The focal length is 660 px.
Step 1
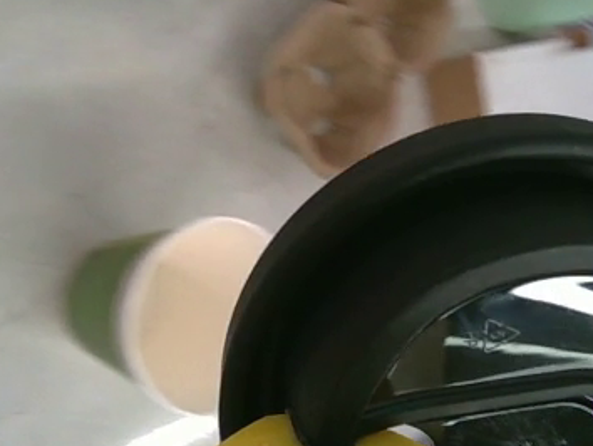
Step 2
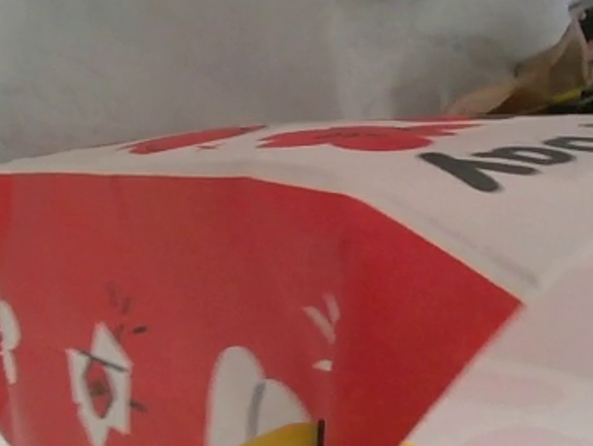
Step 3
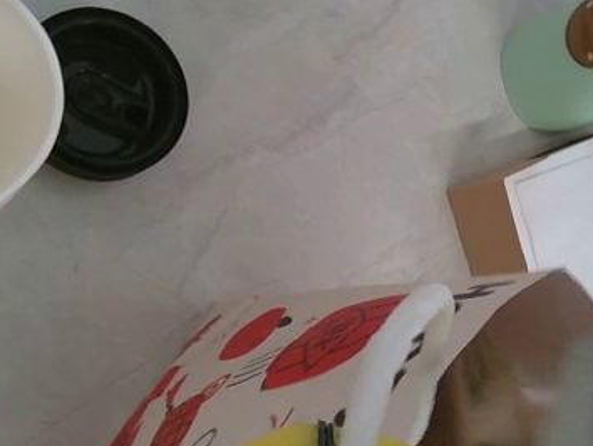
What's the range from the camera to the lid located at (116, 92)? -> 14.4 inches
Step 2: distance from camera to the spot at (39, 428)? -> 8.9 inches
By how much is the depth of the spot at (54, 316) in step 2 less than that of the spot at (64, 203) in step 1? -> 6.4 inches
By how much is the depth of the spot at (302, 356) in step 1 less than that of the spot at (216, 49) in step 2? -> 9.7 inches
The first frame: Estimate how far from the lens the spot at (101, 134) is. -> 14.7 inches
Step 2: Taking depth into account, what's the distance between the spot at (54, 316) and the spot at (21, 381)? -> 2.2 inches
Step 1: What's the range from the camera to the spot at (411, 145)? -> 3.4 inches
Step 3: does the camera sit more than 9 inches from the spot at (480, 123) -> Yes
